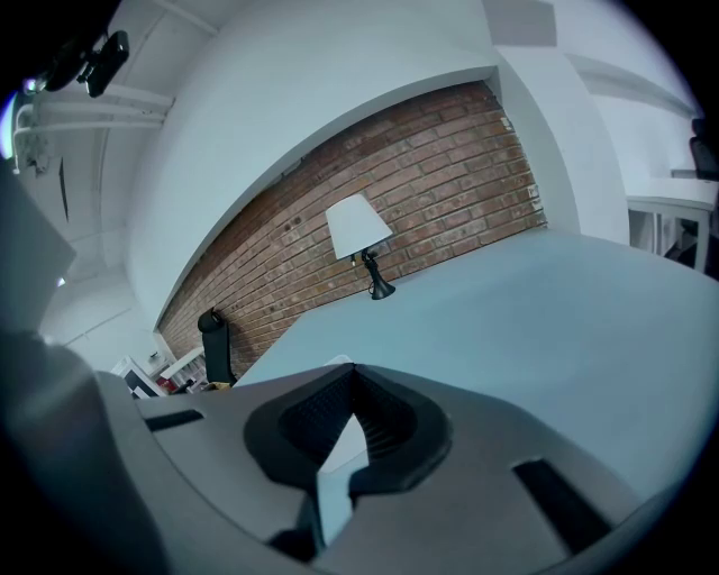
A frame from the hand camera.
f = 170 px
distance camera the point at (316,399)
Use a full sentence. Measured from the camera, the point at (316,399) is 7.0 cm away.
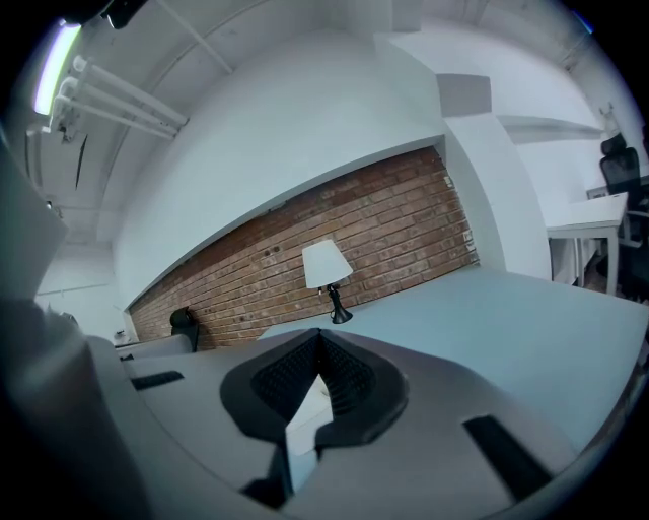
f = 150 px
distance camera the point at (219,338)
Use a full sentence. Measured from the camera, the point at (219,338) is 103.3 cm away.
